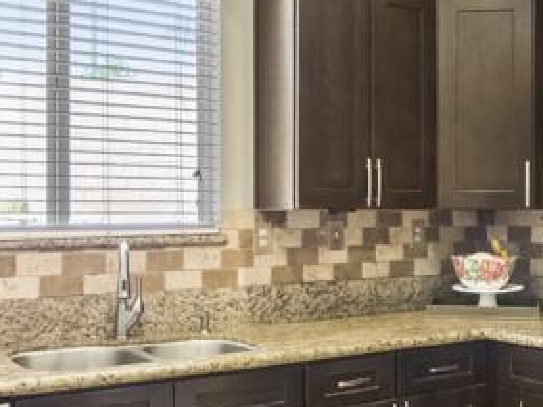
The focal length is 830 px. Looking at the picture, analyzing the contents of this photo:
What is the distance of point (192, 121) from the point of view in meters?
3.31

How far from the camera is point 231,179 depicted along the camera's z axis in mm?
3338

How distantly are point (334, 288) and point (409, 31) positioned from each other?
1120 millimetres

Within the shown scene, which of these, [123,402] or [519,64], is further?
[519,64]

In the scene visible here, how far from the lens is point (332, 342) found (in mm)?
2822

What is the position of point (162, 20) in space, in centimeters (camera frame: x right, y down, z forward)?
(-41, -70, 325)

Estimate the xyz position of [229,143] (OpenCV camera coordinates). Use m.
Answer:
(-0.16, -0.24, 3.34)

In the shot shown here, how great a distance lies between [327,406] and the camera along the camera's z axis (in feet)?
9.00

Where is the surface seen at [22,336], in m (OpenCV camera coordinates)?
(-0.84, 0.46, 2.90)

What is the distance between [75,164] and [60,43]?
0.43 m

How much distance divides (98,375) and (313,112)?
1322mm

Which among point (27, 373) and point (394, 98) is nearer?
point (27, 373)

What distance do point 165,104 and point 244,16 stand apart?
0.49 metres

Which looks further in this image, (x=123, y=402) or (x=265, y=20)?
(x=265, y=20)

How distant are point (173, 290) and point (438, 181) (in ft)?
3.87

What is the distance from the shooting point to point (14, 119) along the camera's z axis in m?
2.98

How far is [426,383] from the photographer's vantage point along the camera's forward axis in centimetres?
296

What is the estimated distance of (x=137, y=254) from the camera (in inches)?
123

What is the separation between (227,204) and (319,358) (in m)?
0.86

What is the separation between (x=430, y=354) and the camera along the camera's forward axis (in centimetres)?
297

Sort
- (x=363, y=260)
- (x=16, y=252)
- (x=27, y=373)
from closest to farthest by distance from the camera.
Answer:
(x=27, y=373) < (x=16, y=252) < (x=363, y=260)

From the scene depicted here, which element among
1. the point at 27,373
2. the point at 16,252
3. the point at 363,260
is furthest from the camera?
the point at 363,260

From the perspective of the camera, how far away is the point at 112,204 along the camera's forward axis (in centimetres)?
315
